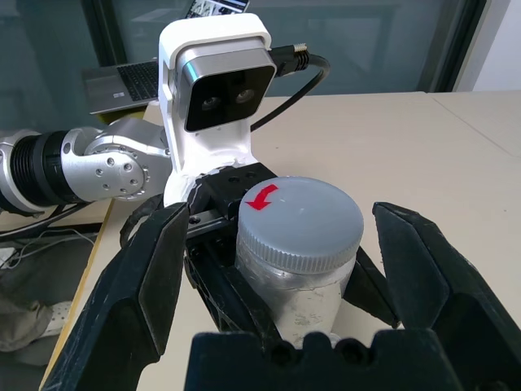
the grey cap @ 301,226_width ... 0.048 m
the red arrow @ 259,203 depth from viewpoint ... 0.132 m
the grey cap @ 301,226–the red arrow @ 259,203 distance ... 0.021 m
